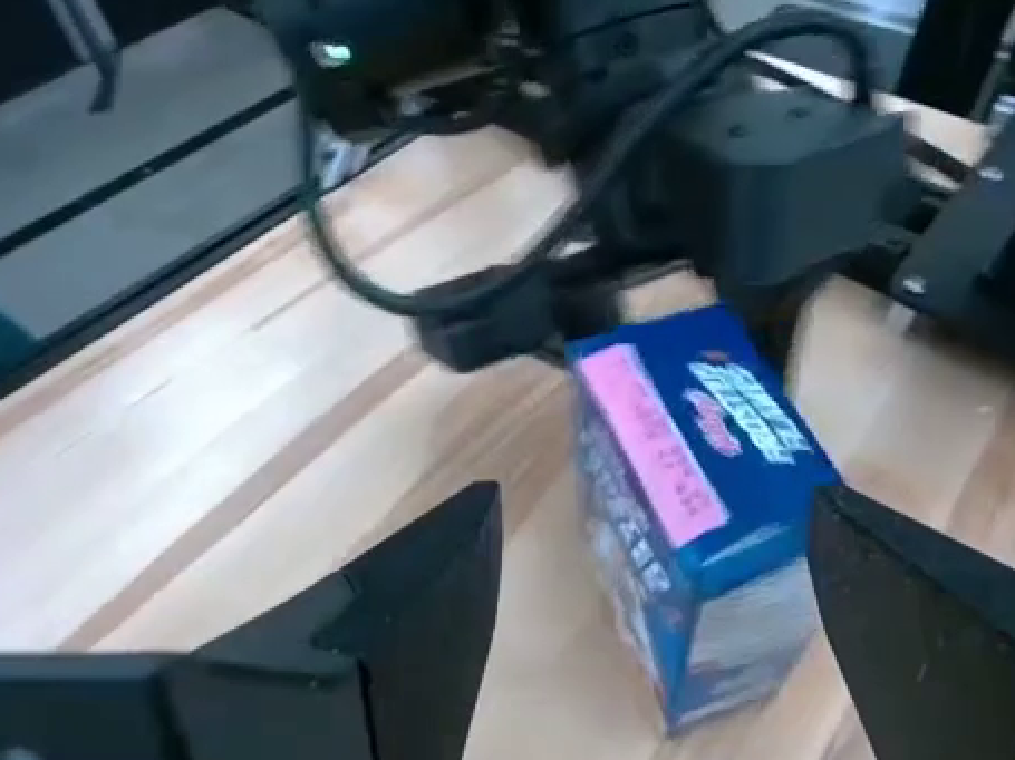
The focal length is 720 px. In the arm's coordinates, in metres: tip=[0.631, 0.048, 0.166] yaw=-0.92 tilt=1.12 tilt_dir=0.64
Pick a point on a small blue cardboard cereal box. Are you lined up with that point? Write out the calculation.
Small blue cardboard cereal box: at (703, 464)
Where the gripper would land if lowered vertically: below the image
Gap right in the image ≈ 0.016 m
Gap up in the image ≈ 0.038 m
Image right, in the arm's axes = (cos(yaw), sin(yaw)) = (cos(-0.92), sin(-0.92)) = (0.606, -0.796)
Image up, in the arm's axes = (-sin(yaw), cos(yaw)) = (0.796, 0.606)
Move = gap right * image right + gap up * image up = 0.016 * (0.606, -0.796) + 0.038 * (0.796, 0.606) = (0.040, 0.010) m
Target = tip + move = (0.631, 0.048) + (0.040, 0.010) = (0.671, 0.058) m
Length of the move = sqrt(0.040^2 + 0.010^2) = 0.041 m
Lined up (within 0.02 m)? 0.041 >= 0.02, so no
